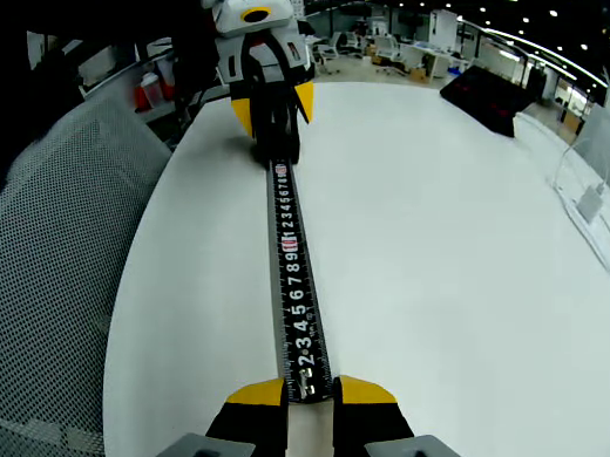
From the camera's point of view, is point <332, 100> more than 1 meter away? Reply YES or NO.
NO
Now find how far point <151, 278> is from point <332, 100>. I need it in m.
A string stretched from point <332, 100> to point <151, 278> would measure 0.410 meters.
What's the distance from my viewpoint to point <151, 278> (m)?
Seen from the camera, point <151, 278> lies at a depth of 0.173 meters.
